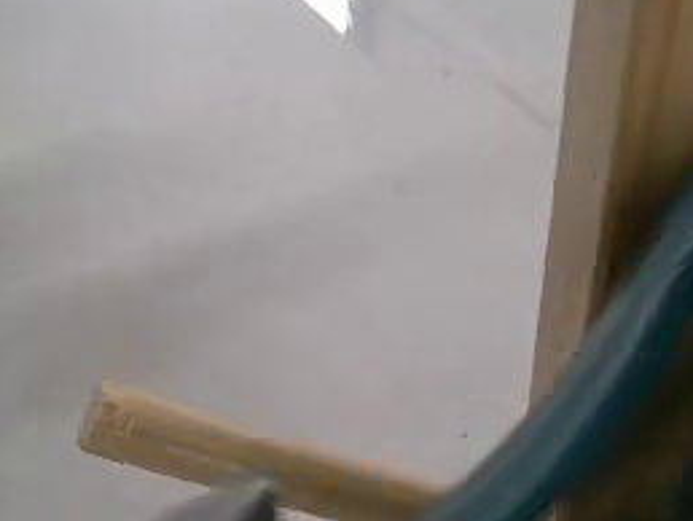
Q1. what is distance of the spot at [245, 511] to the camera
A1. 9.6 centimetres

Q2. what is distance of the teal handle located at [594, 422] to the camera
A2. 9.4 centimetres

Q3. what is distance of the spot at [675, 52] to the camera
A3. 11.1 centimetres

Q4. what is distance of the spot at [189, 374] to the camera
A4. 32.6 centimetres

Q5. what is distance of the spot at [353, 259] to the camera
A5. 37.2 centimetres

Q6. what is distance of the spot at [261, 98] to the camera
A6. 46.6 centimetres

